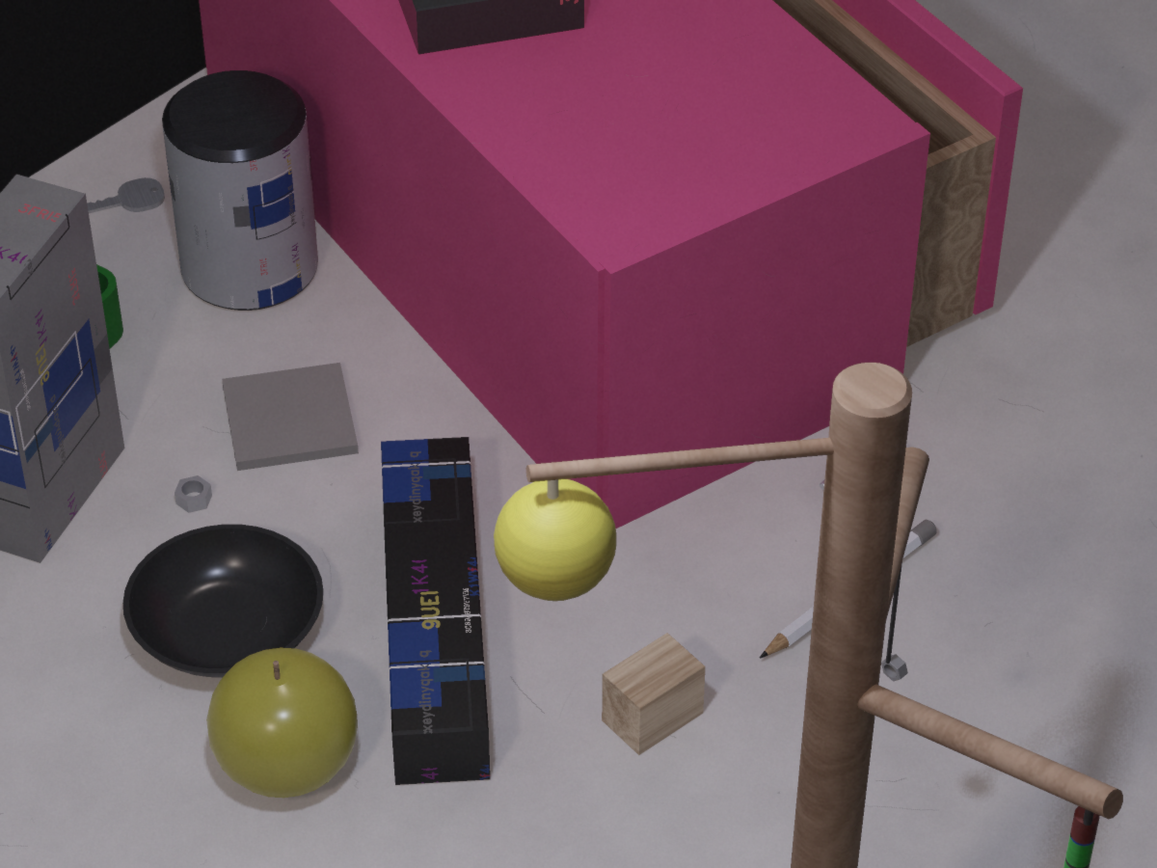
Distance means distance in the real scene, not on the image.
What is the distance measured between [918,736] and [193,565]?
357mm

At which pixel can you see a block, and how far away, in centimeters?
(653, 693), 132.3 centimeters

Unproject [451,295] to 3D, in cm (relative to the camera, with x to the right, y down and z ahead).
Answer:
(-6.4, -7.0, 148.1)

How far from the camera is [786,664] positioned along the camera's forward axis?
54.34 inches

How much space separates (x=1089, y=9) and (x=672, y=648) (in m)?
0.60

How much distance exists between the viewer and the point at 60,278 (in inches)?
53.54

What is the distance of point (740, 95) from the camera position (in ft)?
4.63

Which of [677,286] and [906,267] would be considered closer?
[677,286]

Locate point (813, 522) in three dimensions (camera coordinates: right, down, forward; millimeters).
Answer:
(116, 44, 1445)

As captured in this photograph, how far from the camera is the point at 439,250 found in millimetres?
1472

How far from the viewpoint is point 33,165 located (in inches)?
77.62

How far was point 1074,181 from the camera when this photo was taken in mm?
1631

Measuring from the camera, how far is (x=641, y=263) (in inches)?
52.23

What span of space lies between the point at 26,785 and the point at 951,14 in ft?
2.46

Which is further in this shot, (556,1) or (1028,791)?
(556,1)

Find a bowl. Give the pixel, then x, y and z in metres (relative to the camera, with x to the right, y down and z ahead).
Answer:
(222,597), at (-0.172, 0.079, 1.404)

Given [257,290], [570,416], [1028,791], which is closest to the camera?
[1028,791]

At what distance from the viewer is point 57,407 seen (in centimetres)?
139.4

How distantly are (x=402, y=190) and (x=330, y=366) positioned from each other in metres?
0.10
